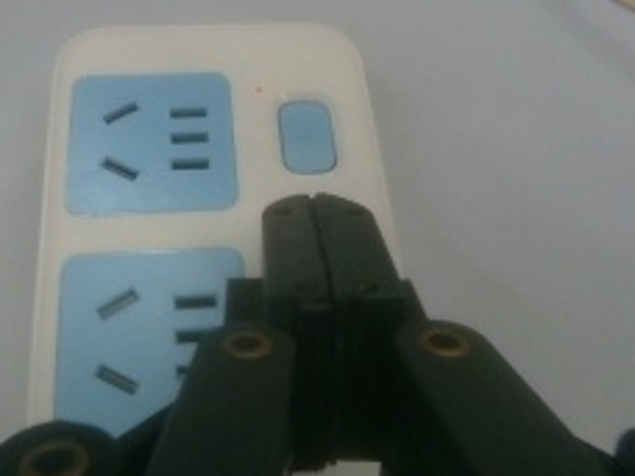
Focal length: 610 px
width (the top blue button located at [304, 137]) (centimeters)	1
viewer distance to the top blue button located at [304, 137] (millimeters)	131
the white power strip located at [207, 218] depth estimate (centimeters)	12
